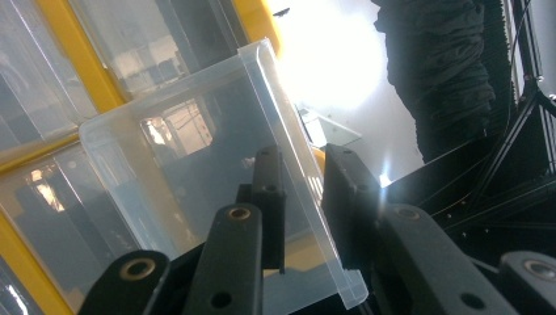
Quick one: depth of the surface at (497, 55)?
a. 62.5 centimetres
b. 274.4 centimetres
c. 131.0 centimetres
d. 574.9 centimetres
c. 131.0 centimetres
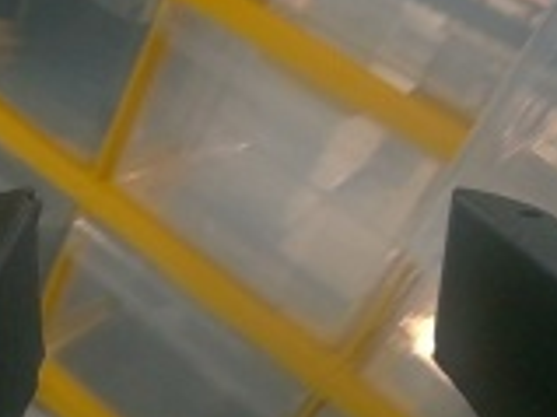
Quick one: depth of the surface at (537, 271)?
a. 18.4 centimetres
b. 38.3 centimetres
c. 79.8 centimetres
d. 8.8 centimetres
d. 8.8 centimetres
